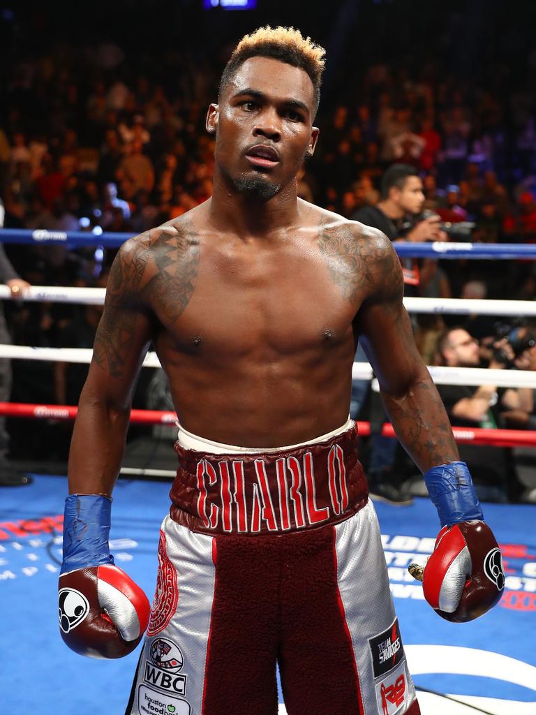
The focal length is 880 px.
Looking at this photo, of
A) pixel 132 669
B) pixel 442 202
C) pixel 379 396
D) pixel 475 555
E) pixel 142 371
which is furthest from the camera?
pixel 442 202

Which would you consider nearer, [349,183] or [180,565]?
[180,565]

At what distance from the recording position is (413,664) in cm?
241

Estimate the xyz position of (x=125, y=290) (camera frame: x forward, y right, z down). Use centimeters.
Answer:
(147, -24, -11)

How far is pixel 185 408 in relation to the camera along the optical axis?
1.47m

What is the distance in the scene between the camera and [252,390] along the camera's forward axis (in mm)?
1416

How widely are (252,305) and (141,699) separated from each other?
2.21ft

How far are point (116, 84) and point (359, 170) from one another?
2994mm

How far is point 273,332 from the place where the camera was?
142cm

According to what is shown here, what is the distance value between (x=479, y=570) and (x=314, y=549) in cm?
27

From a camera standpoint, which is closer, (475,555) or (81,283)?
(475,555)

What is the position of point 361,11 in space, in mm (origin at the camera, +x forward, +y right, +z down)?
(10375, 1098, -4076)

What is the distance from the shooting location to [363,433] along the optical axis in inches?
136

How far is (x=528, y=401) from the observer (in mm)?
3951

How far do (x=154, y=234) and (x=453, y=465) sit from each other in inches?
25.5

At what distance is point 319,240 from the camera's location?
1.50 meters

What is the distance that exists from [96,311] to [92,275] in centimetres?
129

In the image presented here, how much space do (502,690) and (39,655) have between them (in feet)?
4.15

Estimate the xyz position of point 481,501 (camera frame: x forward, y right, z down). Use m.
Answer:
(3.71, 0.90, 0.61)

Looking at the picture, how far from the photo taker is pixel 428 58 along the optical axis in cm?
955

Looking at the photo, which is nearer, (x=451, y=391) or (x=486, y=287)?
(x=451, y=391)

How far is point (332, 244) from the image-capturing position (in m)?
1.50

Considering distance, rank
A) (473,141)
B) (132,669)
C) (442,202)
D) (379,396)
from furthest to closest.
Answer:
(473,141) → (442,202) → (379,396) → (132,669)
